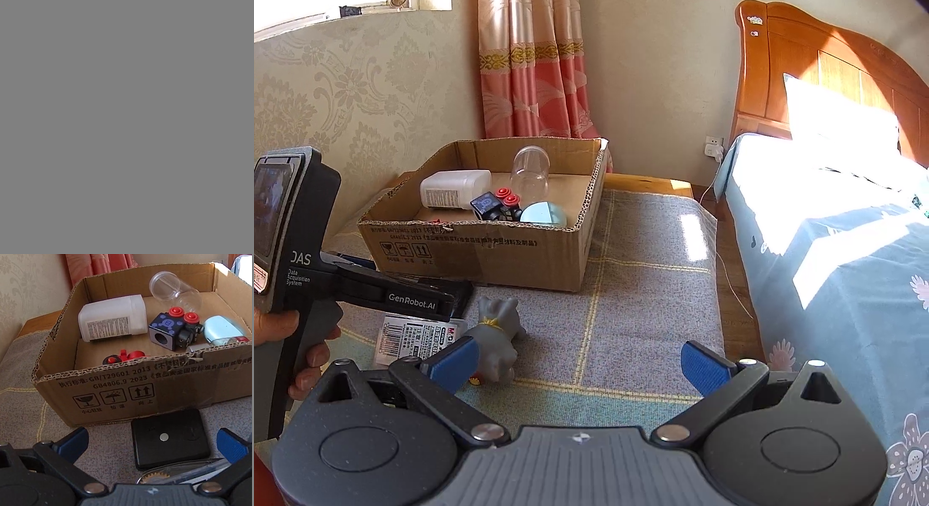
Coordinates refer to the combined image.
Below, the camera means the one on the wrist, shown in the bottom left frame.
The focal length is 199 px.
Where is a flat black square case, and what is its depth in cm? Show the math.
Position in the image: (171, 438)
Endpoints: (133, 446), (205, 432)
Span in pixels = √((205 - 133)² + (446 - 432)²) = 73 px
True span ≈ 6.7 cm
Distance from the camera = focal length × true span / span in pixels = 199 × 6.7 / 73 = 18.3 cm
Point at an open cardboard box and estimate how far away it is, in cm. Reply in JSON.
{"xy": [248, 374], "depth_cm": 16.7}
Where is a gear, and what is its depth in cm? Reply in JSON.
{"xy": [156, 476], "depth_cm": 15.0}
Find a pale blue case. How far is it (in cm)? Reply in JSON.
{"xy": [222, 330], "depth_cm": 22.0}
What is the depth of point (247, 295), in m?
0.238
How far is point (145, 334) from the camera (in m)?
0.254
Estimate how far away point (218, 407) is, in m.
0.199
